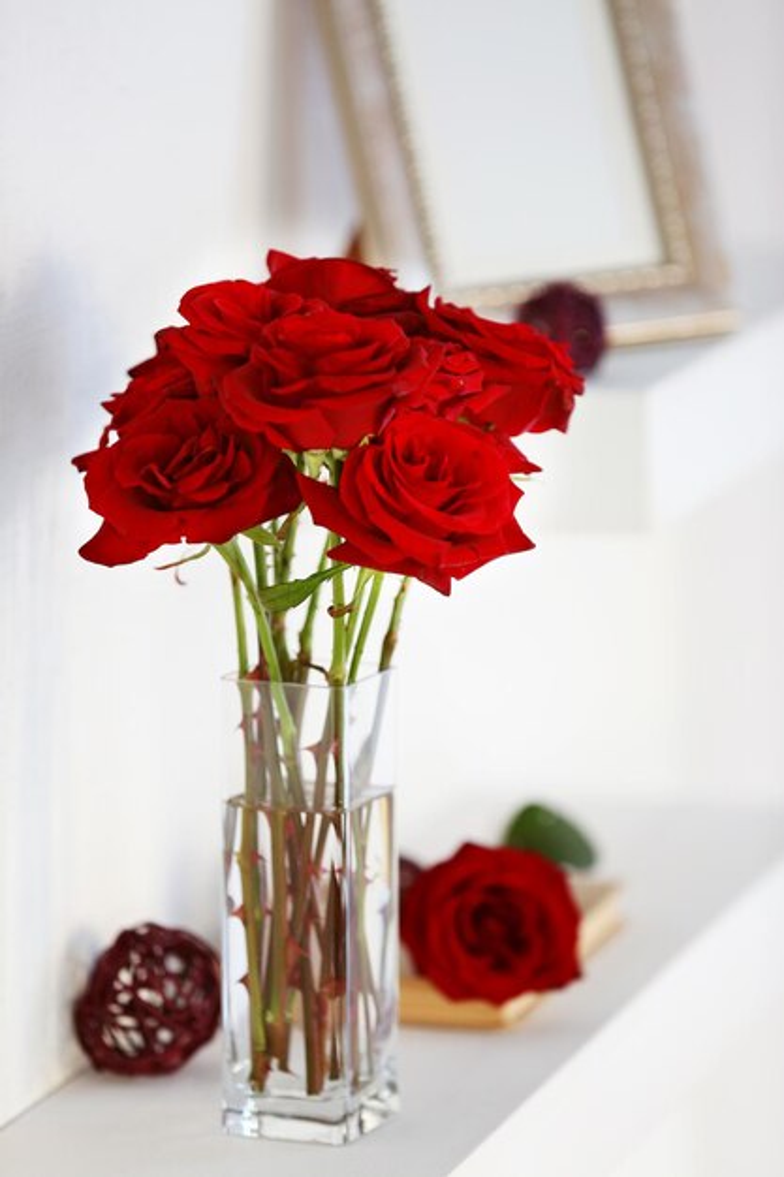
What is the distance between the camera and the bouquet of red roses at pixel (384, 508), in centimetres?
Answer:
122.0 centimetres
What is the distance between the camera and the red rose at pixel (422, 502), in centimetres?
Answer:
121.6 centimetres
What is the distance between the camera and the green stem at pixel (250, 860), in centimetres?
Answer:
134.7 centimetres
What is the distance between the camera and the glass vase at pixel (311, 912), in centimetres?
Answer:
134.1 centimetres
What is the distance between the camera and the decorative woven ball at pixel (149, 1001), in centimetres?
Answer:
144.6 centimetres
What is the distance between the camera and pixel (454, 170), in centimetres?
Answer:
168.2 centimetres
